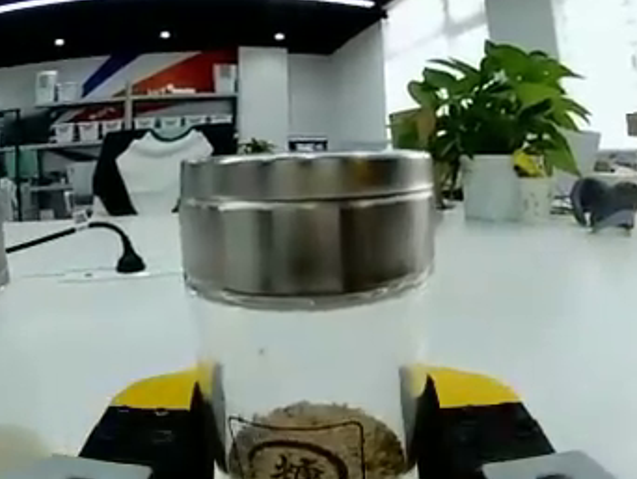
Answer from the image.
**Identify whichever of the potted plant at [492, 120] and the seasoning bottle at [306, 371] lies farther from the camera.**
the potted plant

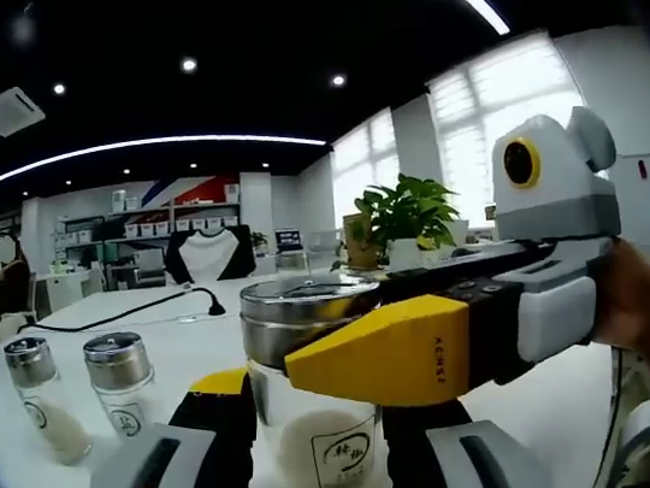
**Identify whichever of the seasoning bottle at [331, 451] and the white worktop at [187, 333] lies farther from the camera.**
the white worktop

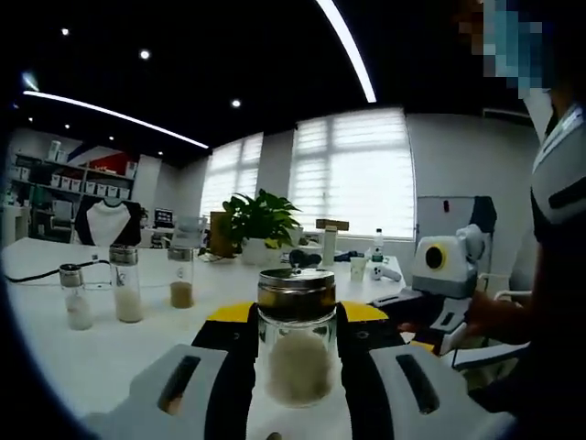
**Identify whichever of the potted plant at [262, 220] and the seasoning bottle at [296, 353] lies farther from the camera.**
the potted plant

